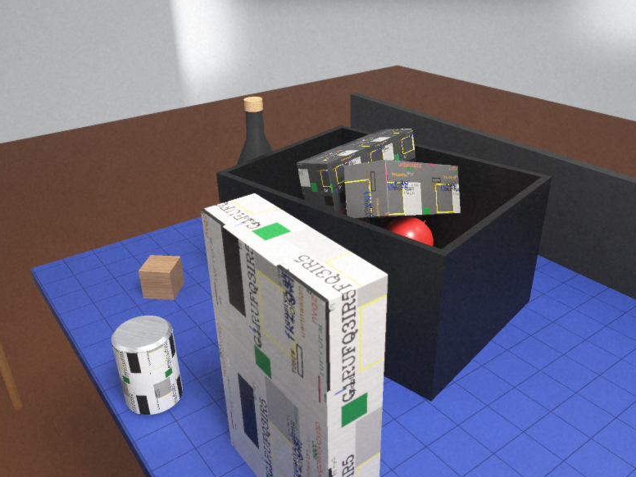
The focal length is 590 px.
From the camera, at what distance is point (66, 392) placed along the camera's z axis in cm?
214.3

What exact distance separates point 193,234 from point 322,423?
77.1cm

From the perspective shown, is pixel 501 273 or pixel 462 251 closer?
pixel 462 251

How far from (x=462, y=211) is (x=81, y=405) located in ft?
5.518

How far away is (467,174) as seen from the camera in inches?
36.89

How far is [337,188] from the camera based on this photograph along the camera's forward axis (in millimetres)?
823

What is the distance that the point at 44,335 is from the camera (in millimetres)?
2448

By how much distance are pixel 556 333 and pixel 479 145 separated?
1.339 ft

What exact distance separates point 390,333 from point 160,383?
30.0cm

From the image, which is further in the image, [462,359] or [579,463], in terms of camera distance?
[462,359]

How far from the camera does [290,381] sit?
51.0cm

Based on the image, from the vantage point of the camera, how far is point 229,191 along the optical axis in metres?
0.892

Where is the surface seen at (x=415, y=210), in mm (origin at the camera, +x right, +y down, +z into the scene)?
(133, -39, 803)

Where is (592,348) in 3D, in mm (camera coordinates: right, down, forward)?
(401, 161, 851)

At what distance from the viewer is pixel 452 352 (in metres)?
0.770

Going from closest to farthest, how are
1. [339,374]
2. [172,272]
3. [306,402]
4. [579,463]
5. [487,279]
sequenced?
[339,374]
[306,402]
[579,463]
[487,279]
[172,272]

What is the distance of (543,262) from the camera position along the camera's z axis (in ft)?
3.497
